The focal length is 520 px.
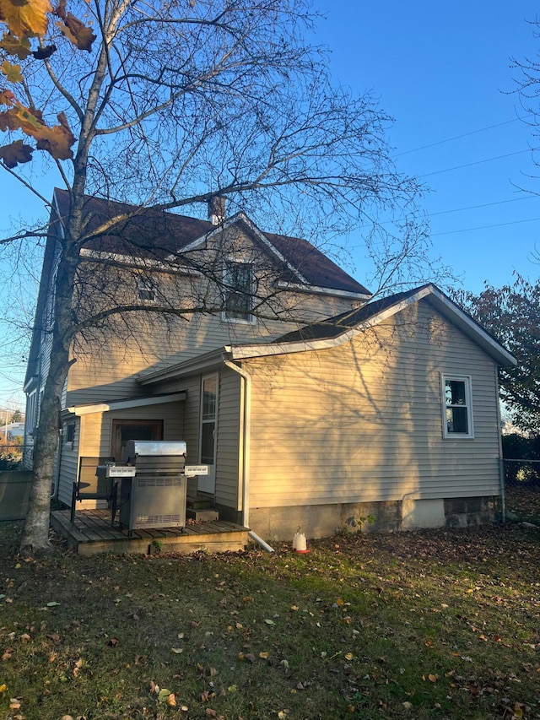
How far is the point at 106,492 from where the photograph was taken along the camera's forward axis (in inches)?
378

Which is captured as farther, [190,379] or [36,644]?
[190,379]

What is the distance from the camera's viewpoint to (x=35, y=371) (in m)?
20.0

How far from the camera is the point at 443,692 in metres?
4.00

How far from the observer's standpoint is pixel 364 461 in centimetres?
1060

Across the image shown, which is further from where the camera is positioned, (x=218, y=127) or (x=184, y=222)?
(x=184, y=222)

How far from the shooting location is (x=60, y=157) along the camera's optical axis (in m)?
2.76

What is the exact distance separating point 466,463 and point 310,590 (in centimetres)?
683

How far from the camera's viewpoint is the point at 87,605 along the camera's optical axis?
17.5ft

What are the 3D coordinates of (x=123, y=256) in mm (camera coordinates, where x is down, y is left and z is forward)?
(-1716, 2421, 8656)

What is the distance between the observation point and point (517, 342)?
18344mm

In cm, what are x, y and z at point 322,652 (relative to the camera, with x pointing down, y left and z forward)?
(257, -46, 460)

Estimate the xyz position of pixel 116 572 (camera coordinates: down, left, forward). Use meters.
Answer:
(2.66, 1.93, 6.55)

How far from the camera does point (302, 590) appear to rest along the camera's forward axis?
6.42 m

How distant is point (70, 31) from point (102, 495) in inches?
318

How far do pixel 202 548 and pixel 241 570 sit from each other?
3.49 ft

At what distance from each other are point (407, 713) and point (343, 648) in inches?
42.1

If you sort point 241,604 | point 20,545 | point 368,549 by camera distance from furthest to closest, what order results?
1. point 368,549
2. point 20,545
3. point 241,604

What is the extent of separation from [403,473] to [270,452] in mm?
3335

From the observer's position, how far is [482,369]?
41.2 feet

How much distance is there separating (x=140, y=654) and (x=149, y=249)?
5.61 m

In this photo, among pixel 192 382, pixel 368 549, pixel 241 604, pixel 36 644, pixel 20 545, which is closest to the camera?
pixel 36 644

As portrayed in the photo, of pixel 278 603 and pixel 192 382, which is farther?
pixel 192 382
